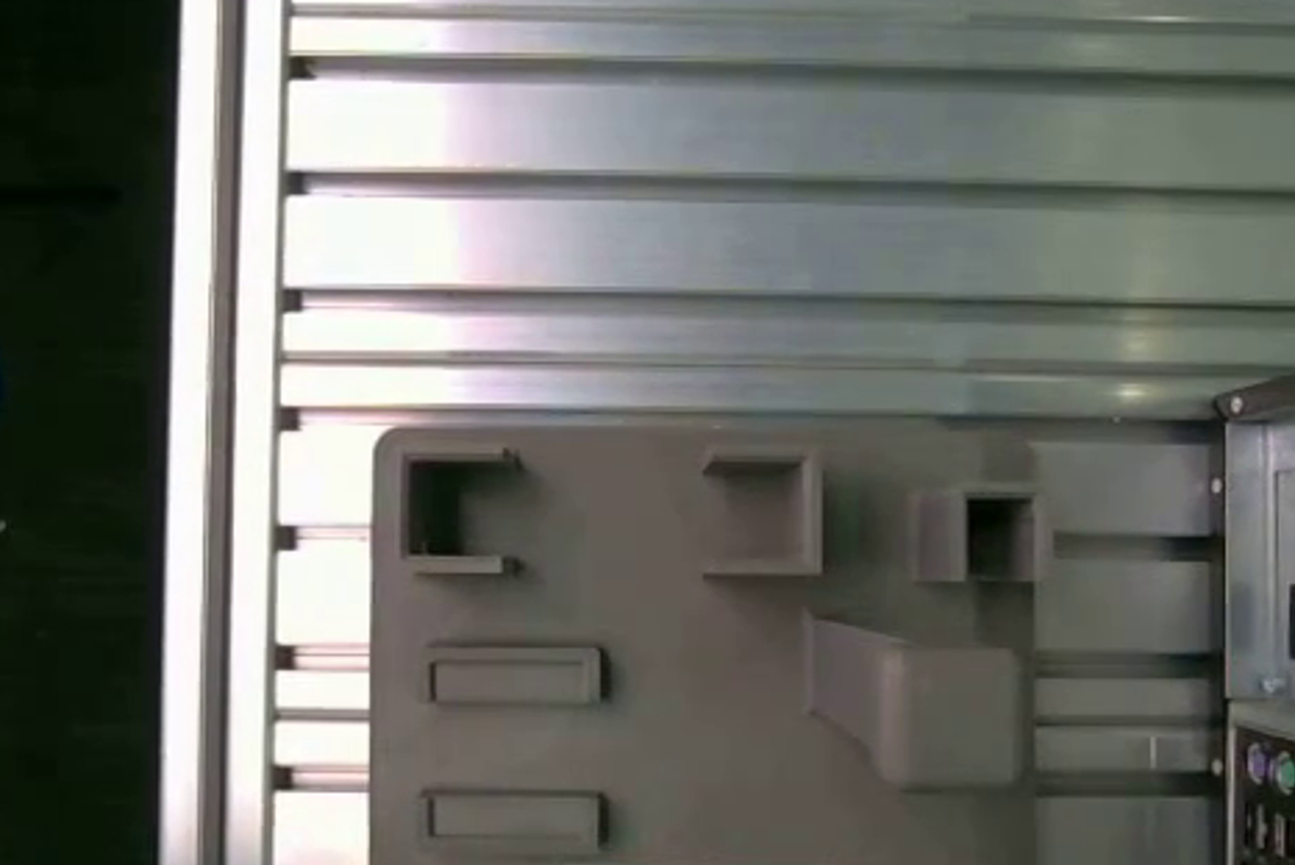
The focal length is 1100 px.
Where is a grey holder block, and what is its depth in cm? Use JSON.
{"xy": [935, 716], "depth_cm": 22.2}
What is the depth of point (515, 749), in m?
0.358
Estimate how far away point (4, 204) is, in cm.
118.7
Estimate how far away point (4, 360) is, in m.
1.204
